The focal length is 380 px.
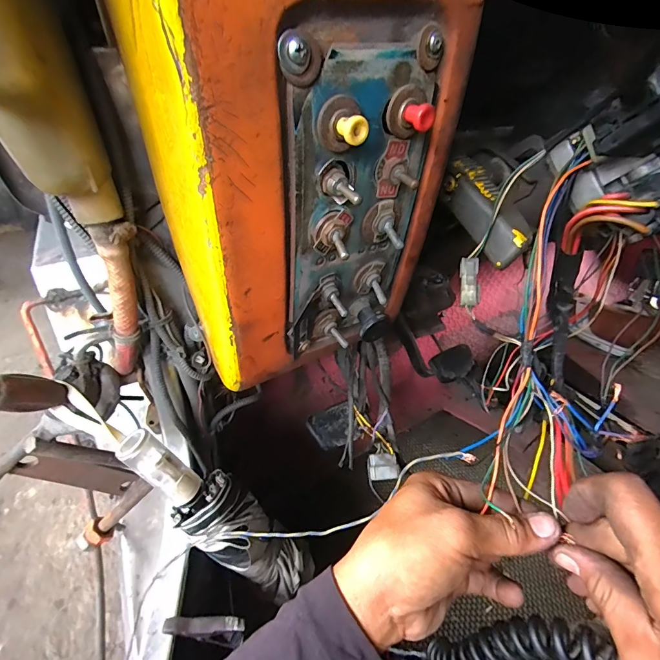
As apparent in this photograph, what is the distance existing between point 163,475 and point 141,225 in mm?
224

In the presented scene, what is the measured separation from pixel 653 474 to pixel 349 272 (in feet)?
2.56

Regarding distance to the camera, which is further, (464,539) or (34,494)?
(34,494)

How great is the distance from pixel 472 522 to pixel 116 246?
29.9cm

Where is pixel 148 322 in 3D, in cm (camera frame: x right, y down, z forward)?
(-16.4, -0.7, 33.8)

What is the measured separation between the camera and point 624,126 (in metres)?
0.21

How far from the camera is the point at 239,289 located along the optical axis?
22.3 cm

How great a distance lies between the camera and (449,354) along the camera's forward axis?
2.282ft

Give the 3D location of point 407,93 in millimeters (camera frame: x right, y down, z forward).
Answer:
(40, -124, 196)

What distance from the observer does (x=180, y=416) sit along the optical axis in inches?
15.66

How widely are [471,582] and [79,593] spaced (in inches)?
49.50

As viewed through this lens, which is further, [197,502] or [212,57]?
[197,502]

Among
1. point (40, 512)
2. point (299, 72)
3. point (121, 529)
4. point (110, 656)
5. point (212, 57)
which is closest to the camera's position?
point (212, 57)

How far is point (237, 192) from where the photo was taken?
18.3 cm

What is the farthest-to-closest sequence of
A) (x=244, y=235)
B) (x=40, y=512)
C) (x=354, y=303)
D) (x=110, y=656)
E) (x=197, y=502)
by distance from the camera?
(x=40, y=512) > (x=110, y=656) > (x=197, y=502) > (x=354, y=303) > (x=244, y=235)

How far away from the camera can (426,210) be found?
263mm

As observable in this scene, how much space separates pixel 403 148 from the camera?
8.62 inches

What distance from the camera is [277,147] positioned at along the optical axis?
0.598ft

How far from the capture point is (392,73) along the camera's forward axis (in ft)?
0.62

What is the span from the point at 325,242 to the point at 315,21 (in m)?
0.10

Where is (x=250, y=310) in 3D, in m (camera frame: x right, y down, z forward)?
(-0.051, -0.012, 0.240)

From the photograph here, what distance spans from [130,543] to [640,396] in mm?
1083
